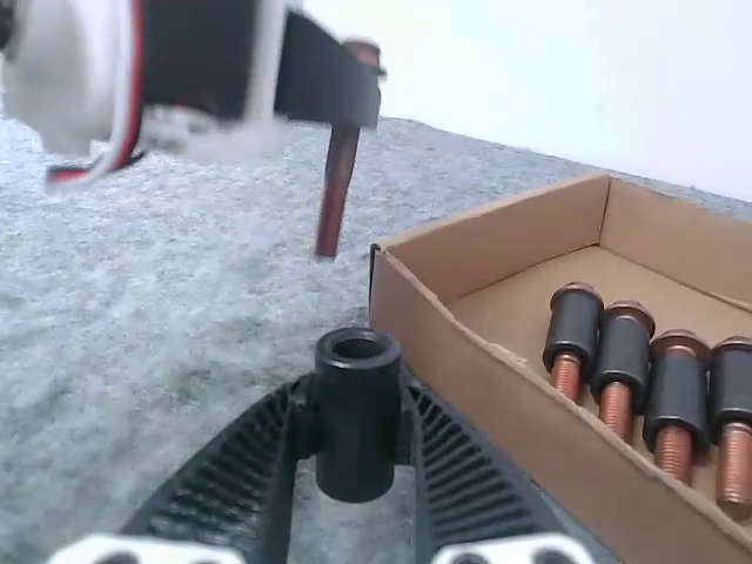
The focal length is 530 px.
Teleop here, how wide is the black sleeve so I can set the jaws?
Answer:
~1.7 cm
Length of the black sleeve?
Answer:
~3.8 cm
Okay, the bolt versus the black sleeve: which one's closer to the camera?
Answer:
the black sleeve
